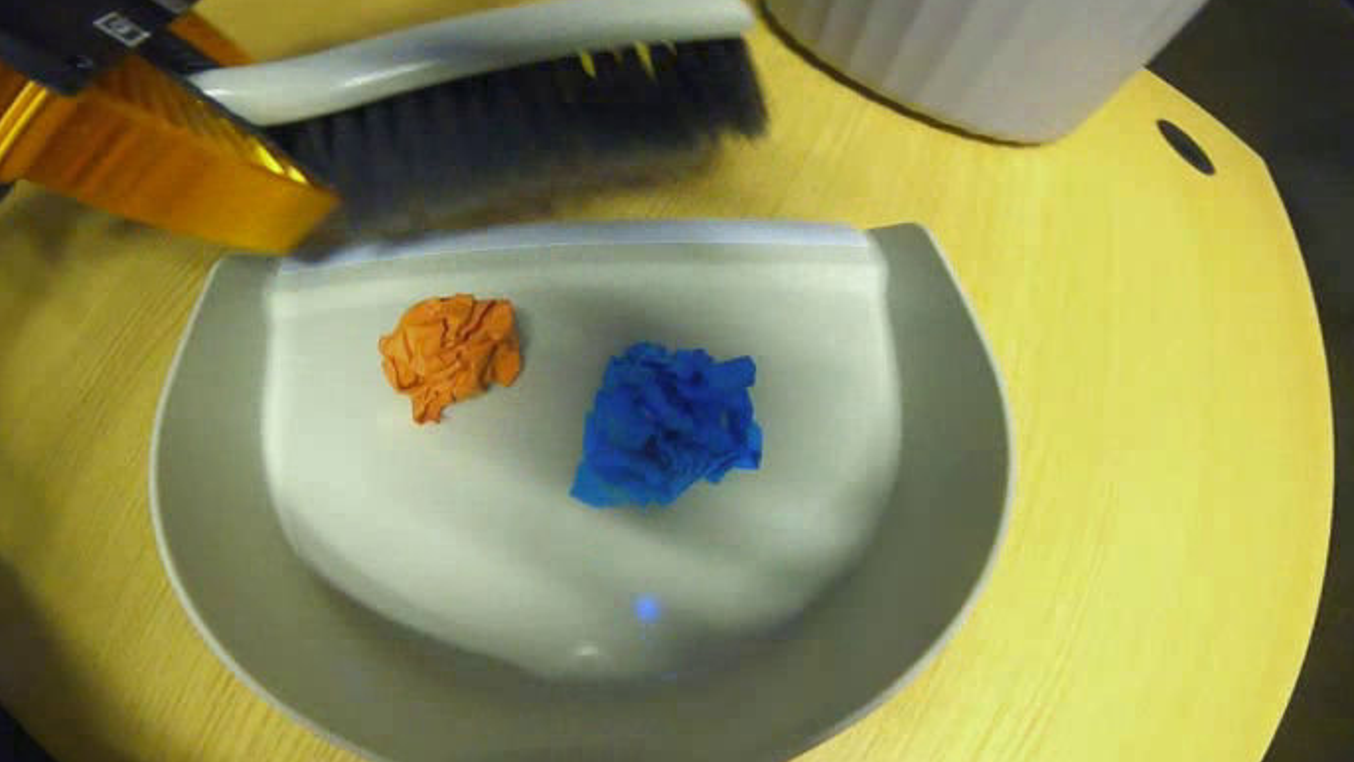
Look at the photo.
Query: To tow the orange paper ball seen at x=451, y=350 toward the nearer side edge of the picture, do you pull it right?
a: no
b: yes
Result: a
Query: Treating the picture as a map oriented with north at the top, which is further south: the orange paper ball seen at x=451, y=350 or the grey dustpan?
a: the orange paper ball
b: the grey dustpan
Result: b
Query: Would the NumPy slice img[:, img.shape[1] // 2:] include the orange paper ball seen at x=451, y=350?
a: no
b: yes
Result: a
